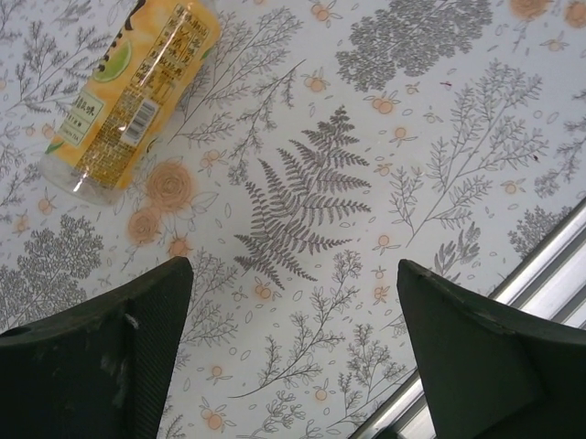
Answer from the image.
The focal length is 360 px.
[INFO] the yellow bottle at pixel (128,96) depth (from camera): 25.9 centimeters
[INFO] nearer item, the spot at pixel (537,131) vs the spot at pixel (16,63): the spot at pixel (537,131)
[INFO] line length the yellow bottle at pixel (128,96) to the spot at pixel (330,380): 26.9 centimeters
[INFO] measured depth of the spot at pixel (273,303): 30.0 centimeters
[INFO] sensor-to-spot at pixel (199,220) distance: 30.9 centimeters
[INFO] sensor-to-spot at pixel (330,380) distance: 29.2 centimeters
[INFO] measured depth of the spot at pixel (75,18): 32.9 centimeters
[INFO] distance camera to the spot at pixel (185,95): 31.4 centimeters
